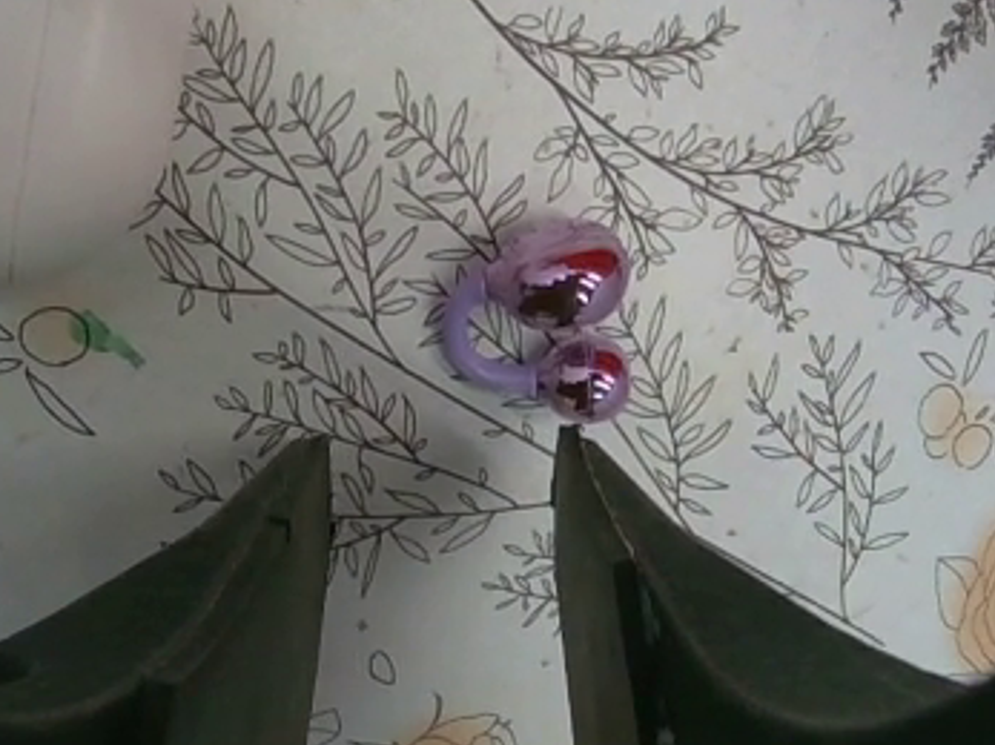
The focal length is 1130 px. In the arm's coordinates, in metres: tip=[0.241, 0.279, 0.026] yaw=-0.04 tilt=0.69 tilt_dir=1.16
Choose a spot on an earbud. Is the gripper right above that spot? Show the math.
Earbud: pixel (560, 276)
Spot straight below the gripper: (416, 433)
Offset right in the image ~ 0.016 m
Offset up in the image ~ 0.025 m
Image right, in the arm's axes = (cos(yaw), sin(yaw)) = (cos(-0.04), sin(-0.04)) = (0.999, -0.040)
Image up, in the arm's axes = (-sin(yaw), cos(yaw)) = (0.040, 0.999)
Move = offset right * image right + offset up * image up = 0.016 * (0.999, -0.040) + 0.025 * (0.040, 0.999) = (0.017, 0.024) m
Goal = tip + move = (0.241, 0.279) + (0.017, 0.024) = (0.258, 0.303) m
Length of the move = sqrt(0.017**2 + 0.024**2) = 0.029 m
Lined up (within 0.02 m)? 0.029 >= 0.02, so no
